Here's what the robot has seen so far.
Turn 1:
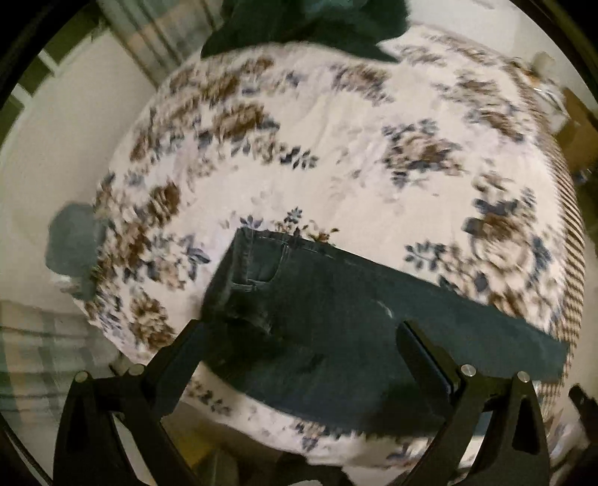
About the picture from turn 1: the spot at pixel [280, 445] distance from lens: 37 cm.
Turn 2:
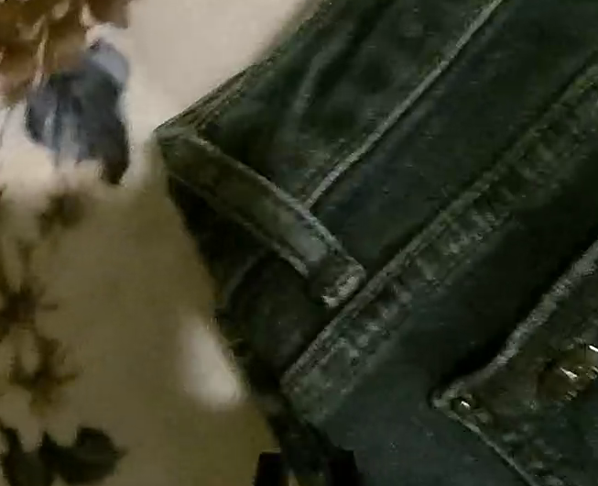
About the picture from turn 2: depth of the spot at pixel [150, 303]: 19 cm.
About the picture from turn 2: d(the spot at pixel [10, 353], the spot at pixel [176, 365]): 7 cm.
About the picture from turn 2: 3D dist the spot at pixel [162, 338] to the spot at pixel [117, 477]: 5 cm.
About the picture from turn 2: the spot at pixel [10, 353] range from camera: 19 cm.
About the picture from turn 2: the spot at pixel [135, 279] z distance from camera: 19 cm.
